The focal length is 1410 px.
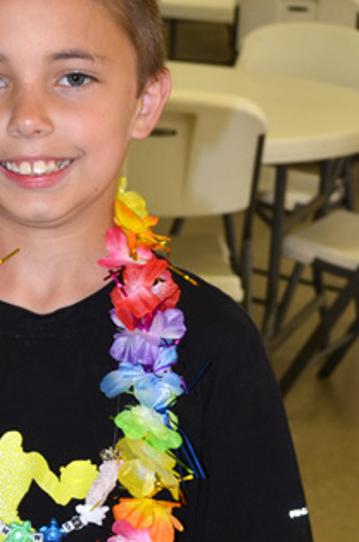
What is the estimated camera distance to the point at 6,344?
108 cm

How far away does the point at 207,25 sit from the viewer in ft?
37.7

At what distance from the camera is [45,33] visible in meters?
1.04

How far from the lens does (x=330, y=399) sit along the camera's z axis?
149 inches

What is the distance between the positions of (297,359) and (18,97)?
9.11ft

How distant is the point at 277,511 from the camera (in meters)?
1.07

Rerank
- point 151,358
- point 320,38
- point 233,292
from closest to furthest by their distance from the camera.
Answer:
point 151,358
point 233,292
point 320,38

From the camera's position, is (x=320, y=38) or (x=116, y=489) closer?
(x=116, y=489)

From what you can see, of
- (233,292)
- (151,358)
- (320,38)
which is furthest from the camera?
(320,38)

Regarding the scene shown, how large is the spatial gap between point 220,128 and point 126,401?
211cm

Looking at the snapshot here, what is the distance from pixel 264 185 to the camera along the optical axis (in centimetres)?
434

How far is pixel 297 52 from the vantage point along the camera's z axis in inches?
175

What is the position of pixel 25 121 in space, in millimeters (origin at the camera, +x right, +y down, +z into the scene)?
(-112, -108, 1030)

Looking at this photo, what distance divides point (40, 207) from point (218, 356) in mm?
178

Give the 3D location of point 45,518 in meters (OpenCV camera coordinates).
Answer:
(-0.10, 0.19, 1.07)

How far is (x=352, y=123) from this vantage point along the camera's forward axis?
3562mm

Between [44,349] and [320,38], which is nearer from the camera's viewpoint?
[44,349]

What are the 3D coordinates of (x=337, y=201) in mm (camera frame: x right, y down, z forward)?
(493, -216, 4488)

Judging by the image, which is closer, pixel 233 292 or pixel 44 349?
pixel 44 349

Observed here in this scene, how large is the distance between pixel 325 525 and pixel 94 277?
2055mm

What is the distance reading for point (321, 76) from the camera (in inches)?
175

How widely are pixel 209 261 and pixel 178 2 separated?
2.27 m

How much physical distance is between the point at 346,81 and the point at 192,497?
3.41 meters
